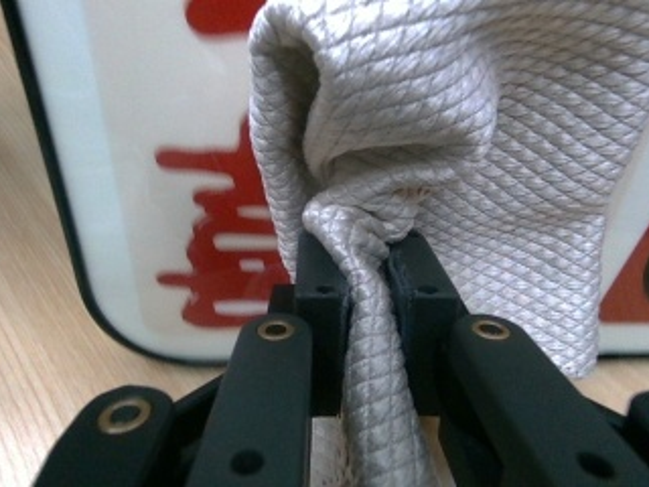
Q: What's the length of the vector from the spot at <439, 90> to the bunched pale grey cloth at <451, 153> (inches)?
A: The estimated distance from the bunched pale grey cloth at <451, 153> to the spot at <439, 90> is 0.6 inches.
Q: Next: the spot at <51, 272> or the bunched pale grey cloth at <451, 153>, which is closer to the camera?
A: Between the spot at <51, 272> and the bunched pale grey cloth at <451, 153>, the one that comes first in depth is the bunched pale grey cloth at <451, 153>.
Q: Give me the depth of the spot at <493, 155>. Measure in inches.
A: The distance between the lens and the spot at <493, 155> is 3.6 inches.
Q: I'd like the distance from the camera to the spot at <439, 90>. Measure in inches.
A: The camera is separated from the spot at <439, 90> by 3.0 inches.
Q: the camera and the spot at <9, 441> more than 9 inches apart?
A: no
